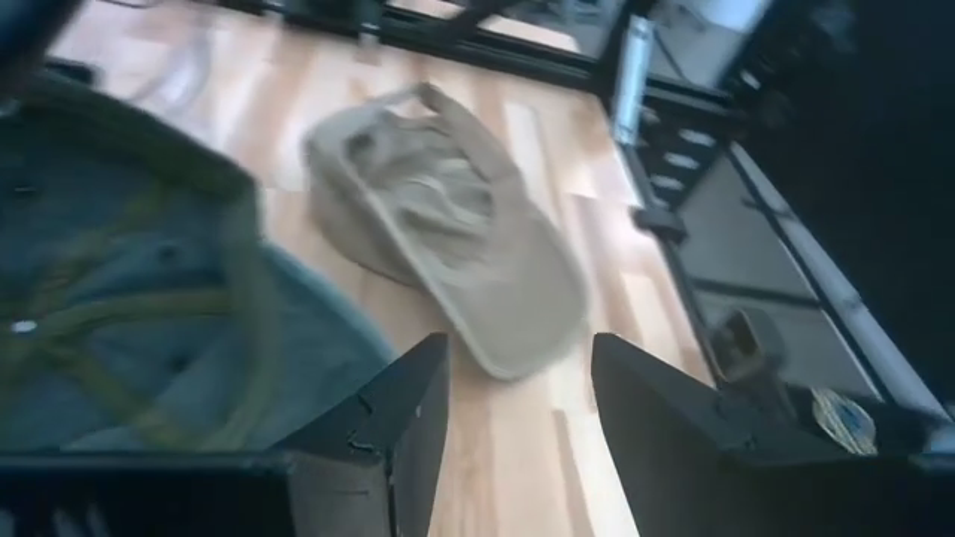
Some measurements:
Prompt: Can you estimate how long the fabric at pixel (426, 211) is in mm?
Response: 244

